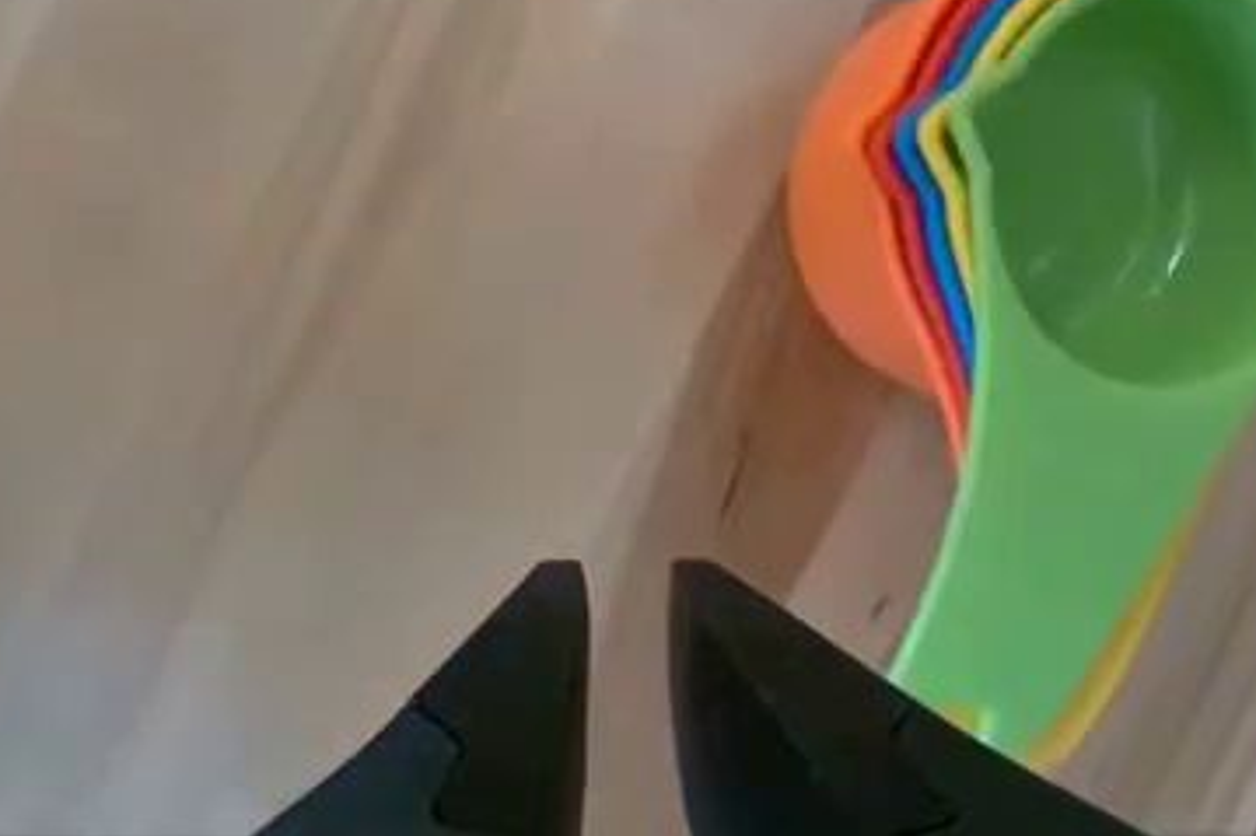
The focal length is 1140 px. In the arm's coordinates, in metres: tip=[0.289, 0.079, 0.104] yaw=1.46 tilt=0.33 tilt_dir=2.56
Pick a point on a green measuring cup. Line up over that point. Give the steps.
Green measuring cup: pixel (1159, 134)
Going straight down, the gripper lands at: (498, 486)
Gap right in the picture ≈ 0.104 m
Gap up in the picture ≈ 0.061 m
Picture right, in the arm's axes = (cos(yaw), sin(yaw)) = (cos(1.46), sin(1.46)) = (0.111, 0.994)
Picture up, in the arm's axes = (-sin(yaw), cos(yaw)) = (-0.994, 0.111)
Move = gap right × picture right + gap up × picture up = 0.104 × (0.111, 0.994) + 0.061 × (-0.994, 0.111) = (-0.049, 0.110) m
New position = tip + move = (0.289, 0.079) + (-0.049, 0.110) = (0.240, 0.189) m
Length of the move = √((-0.049)² + 0.110²) = 0.120 m
Already lined up (within 0.02 m)? 0.120 ≥ 0.02, so no
